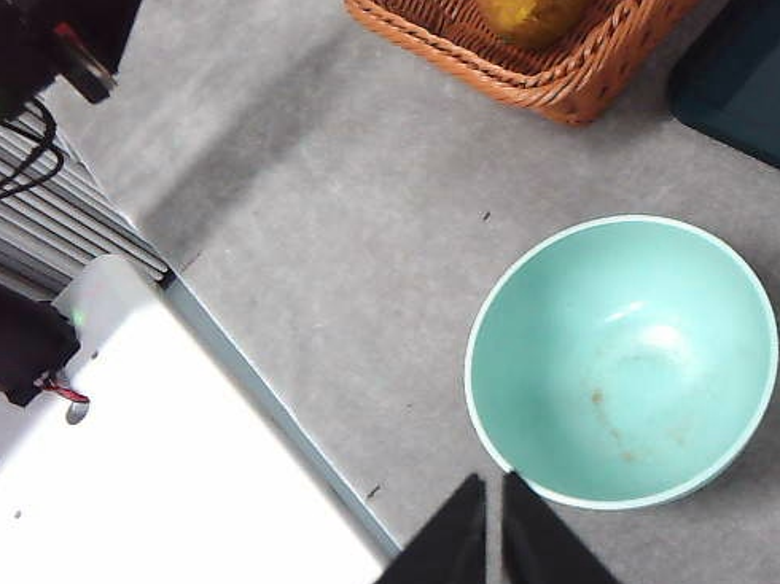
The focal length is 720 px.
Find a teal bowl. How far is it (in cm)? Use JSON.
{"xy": [621, 362], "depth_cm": 32.8}
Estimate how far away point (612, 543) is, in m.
0.30
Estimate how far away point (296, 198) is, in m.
0.46
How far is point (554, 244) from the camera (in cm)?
30.6
